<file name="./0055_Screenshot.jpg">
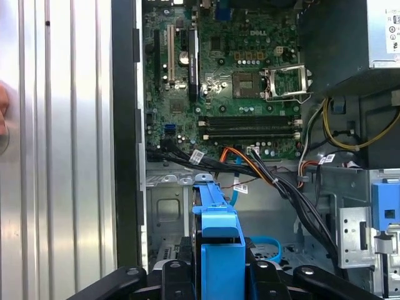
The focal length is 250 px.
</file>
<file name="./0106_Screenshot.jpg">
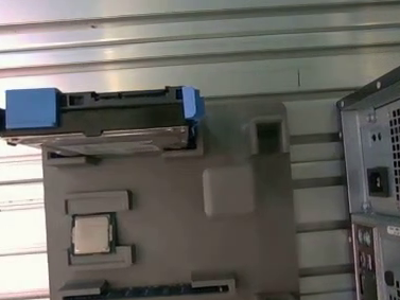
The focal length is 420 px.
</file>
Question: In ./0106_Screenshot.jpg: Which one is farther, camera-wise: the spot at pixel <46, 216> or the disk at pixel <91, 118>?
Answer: the spot at pixel <46, 216>

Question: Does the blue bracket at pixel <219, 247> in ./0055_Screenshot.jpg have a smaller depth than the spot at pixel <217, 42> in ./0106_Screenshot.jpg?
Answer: yes

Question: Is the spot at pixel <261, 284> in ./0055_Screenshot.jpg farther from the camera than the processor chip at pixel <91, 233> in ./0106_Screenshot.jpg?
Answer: no

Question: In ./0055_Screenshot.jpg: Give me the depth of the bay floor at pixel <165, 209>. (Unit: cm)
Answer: 39.4 cm

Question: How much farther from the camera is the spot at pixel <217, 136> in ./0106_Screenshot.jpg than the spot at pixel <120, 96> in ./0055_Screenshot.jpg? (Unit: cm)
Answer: 15.0 cm

